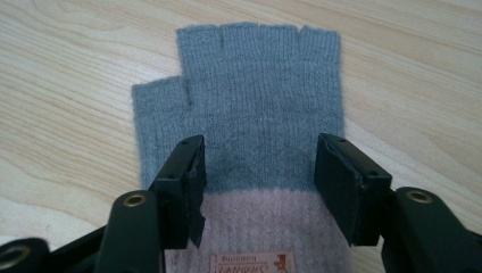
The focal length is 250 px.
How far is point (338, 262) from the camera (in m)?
0.11
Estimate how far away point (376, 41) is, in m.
0.15
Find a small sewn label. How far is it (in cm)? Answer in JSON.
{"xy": [269, 262], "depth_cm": 8.9}
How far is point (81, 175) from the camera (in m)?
0.12
